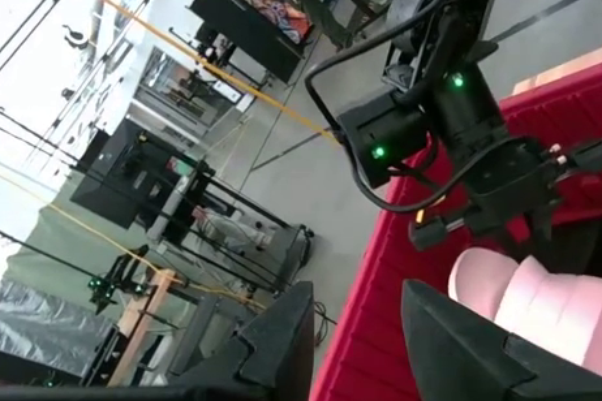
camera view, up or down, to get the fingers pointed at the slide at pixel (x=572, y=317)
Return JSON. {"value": "down"}
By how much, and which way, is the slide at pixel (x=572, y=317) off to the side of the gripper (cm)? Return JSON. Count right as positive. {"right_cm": 22.1}
